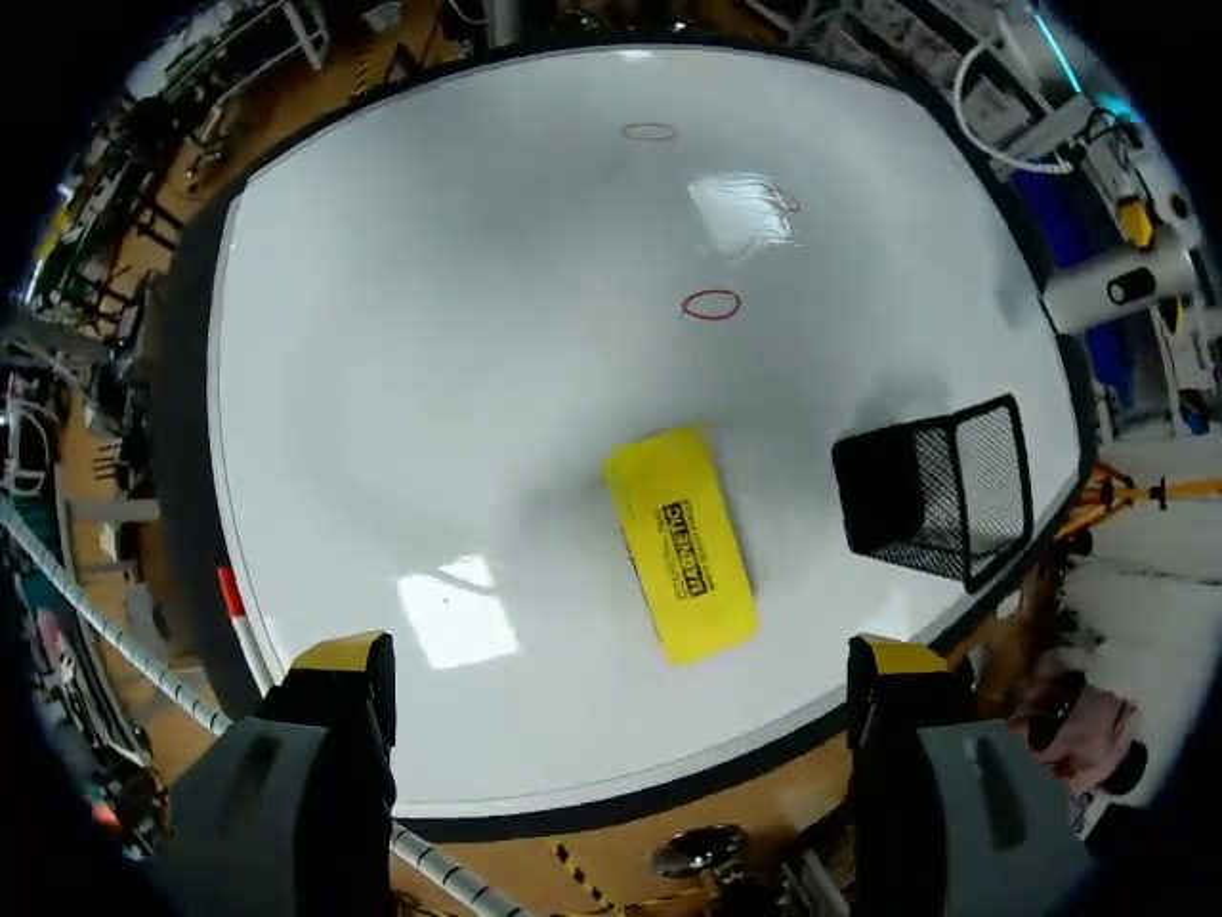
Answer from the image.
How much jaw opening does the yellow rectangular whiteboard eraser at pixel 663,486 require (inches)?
1.9 inches.
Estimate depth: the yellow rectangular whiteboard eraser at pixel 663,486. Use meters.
0.182 meters.
